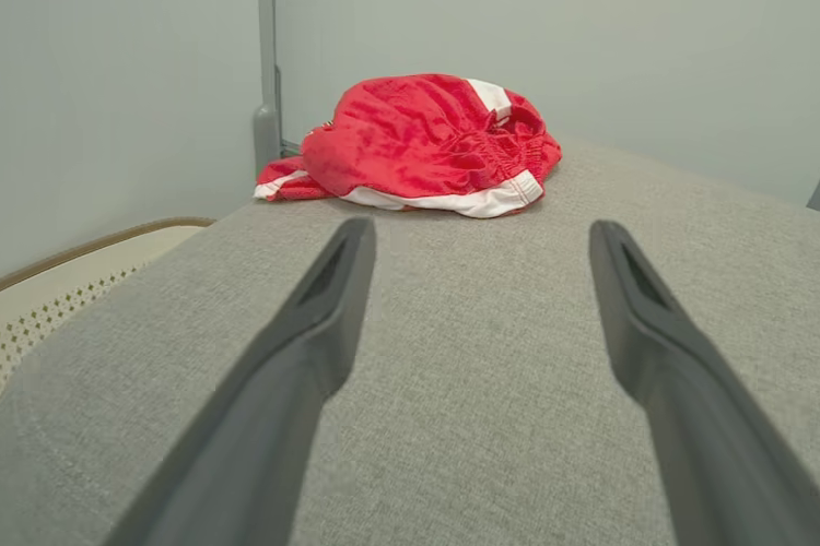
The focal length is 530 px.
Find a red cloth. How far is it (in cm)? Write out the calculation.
Pixel: (433, 141)
Opposite edges: (309, 133), (560, 154)
Size in the image = √((560 - 309)² + (154 - 133)²) = 252 px
True size ≈ 20.7 cm
Depth = focal length · true size / size in the image = 530 · 20.7 / 252 = 43.5 cm
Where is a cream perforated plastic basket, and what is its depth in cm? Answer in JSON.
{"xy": [15, 310], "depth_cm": 57.4}
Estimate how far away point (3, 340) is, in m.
0.559
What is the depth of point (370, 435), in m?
0.236
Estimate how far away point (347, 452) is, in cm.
22.9
